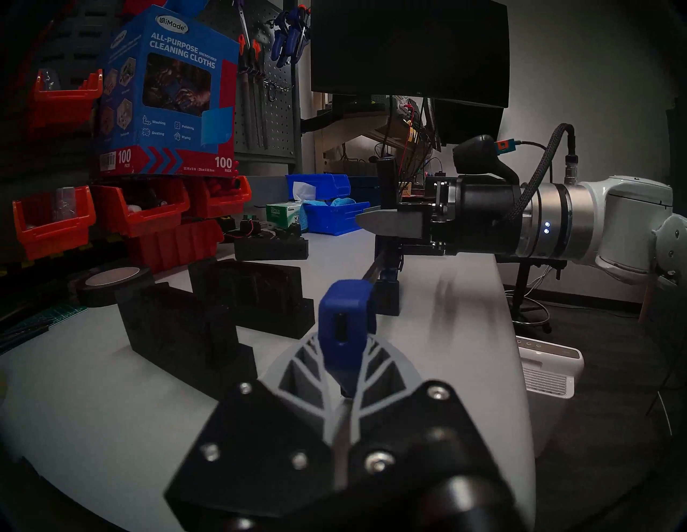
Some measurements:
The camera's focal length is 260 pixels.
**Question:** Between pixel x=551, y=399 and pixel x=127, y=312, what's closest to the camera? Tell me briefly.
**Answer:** Of pixel x=551, y=399 and pixel x=127, y=312, the shallower in depth is pixel x=127, y=312.

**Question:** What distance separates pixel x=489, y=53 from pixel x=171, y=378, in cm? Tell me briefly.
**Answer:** In the real scene, pixel x=489, y=53 and pixel x=171, y=378 are separated by 102.9 cm, point to point.

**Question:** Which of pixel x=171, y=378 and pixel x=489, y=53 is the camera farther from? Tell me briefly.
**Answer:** Of pixel x=171, y=378 and pixel x=489, y=53, the more distant from the viewpoint is pixel x=489, y=53.

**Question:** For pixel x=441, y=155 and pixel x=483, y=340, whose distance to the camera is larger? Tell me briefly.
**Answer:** Measured from the camera, the farther of pixel x=441, y=155 and pixel x=483, y=340 is pixel x=441, y=155.

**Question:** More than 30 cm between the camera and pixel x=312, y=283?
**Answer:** Yes

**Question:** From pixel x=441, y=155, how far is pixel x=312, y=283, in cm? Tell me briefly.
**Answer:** Measured in 3D, the distance from pixel x=441, y=155 to pixel x=312, y=283 is 224.4 cm.

